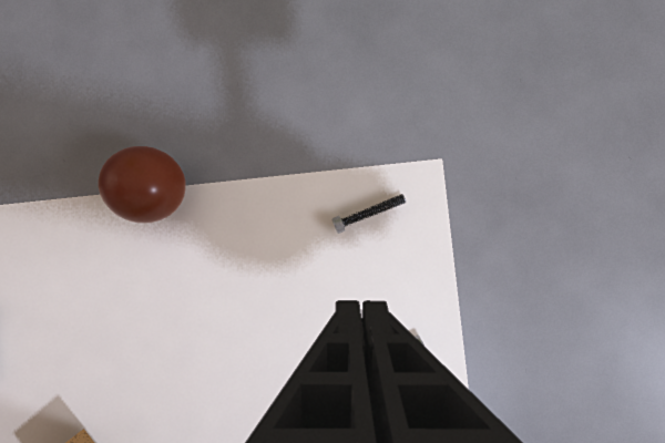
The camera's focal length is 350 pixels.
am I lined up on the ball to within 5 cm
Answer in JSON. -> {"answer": false}
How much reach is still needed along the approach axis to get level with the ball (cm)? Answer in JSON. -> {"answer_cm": 6.5}
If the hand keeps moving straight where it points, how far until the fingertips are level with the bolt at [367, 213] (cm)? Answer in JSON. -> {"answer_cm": 8.4}
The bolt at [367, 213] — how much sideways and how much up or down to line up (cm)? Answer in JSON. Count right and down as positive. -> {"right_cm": 1.0, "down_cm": -0.5}
